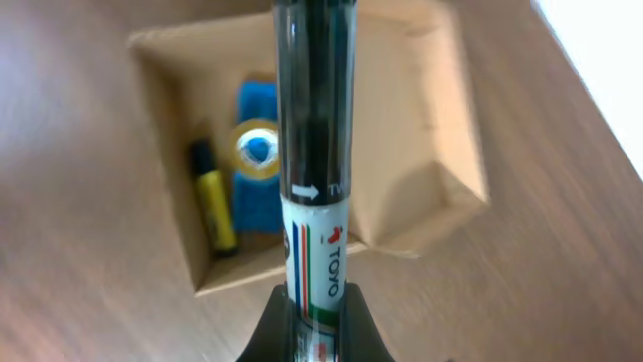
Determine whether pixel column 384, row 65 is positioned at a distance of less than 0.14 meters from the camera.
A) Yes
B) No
B) No
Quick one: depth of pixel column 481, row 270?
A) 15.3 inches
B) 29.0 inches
A) 15.3 inches
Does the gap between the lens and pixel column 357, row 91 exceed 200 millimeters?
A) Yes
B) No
A) Yes
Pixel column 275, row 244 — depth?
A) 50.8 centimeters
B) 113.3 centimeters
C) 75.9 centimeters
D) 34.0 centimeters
D) 34.0 centimeters
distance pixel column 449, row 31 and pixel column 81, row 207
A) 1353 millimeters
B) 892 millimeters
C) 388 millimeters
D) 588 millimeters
C) 388 millimeters
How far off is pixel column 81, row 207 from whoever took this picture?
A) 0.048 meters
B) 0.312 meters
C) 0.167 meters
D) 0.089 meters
B) 0.312 meters
